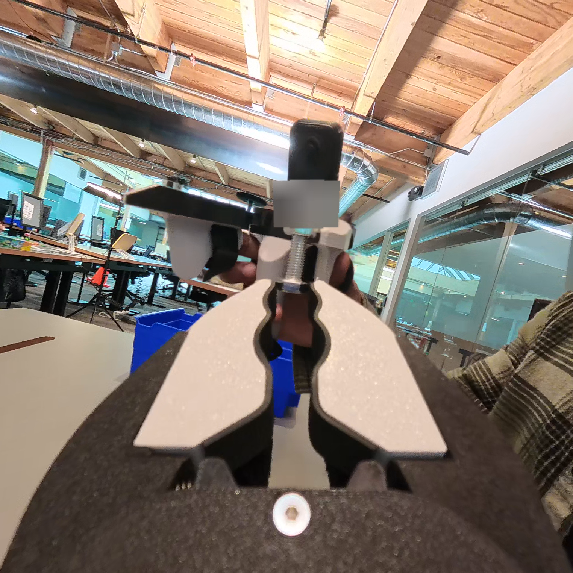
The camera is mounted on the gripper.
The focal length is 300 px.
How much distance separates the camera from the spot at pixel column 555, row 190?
3.29m

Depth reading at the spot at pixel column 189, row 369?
0.08m

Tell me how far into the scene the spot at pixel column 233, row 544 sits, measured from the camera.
0.04m

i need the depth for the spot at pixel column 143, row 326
0.49m

